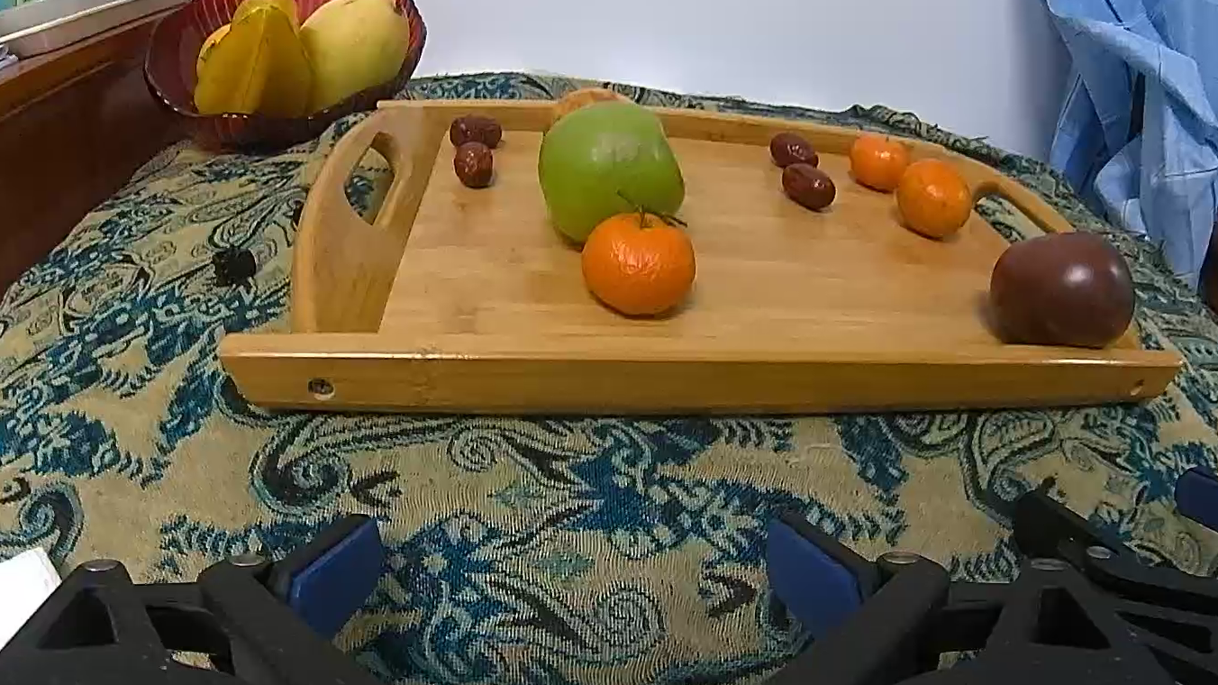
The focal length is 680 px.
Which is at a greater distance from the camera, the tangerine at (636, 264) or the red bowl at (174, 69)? The red bowl is more distant.
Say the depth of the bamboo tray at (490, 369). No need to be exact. 19 cm from the camera.
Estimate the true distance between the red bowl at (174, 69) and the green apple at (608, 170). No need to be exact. The distance is about 38 cm.
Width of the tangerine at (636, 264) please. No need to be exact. Roughly 4 cm.
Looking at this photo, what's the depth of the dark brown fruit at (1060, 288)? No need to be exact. Estimated at 21 cm.
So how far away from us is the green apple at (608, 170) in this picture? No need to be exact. Its depth is about 24 cm.
